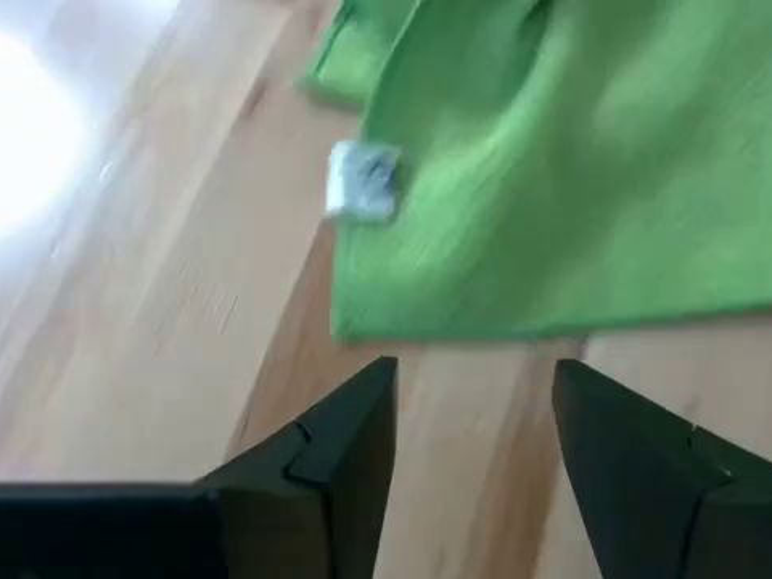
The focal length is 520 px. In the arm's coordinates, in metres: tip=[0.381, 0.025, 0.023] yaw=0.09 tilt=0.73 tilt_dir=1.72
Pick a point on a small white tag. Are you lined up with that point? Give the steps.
Small white tag: at (362, 179)
Where the gripper would land if lowered straight down: (482, 411)
Error right in the image ~ -0.034 m
Error up in the image ~ 0.068 m
Image right, in the arm's axes = (cos(yaw), sin(yaw)) = (cos(0.09), sin(0.09)) = (0.996, 0.090)
Image up, in the arm's axes = (-sin(yaw), cos(yaw)) = (-0.090, 0.996)
Move = error right * image right + error up * image up = -0.034 * (0.996, 0.090) + 0.068 * (-0.090, 0.996) = (-0.040, 0.065) m
Goal = tip + move = (0.381, 0.025) + (-0.040, 0.065) = (0.341, 0.090) m
Distance to move = sqrt((-0.040)**2 + 0.065**2) = 0.076 m
Lined up (within 0.02 m)? 0.076 >= 0.02, so no
